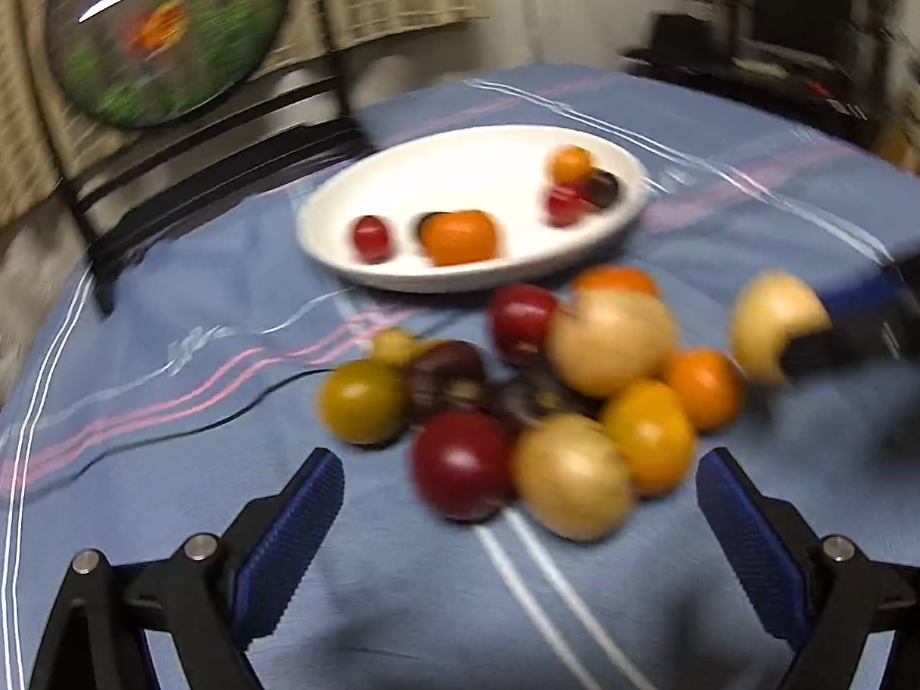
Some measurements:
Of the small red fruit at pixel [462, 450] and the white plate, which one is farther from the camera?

white plate

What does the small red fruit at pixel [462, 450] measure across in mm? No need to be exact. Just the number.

35

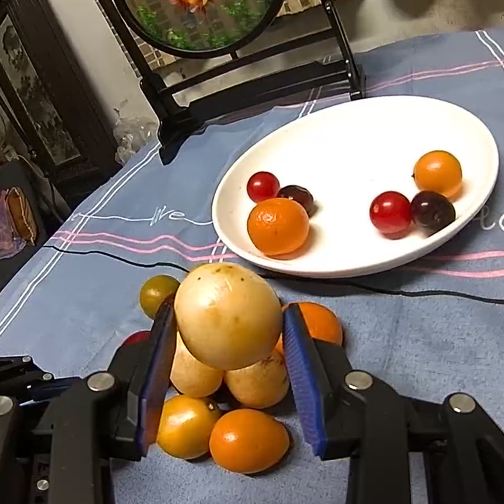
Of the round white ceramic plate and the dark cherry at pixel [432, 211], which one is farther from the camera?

round white ceramic plate

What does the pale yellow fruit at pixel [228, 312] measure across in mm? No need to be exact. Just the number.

34

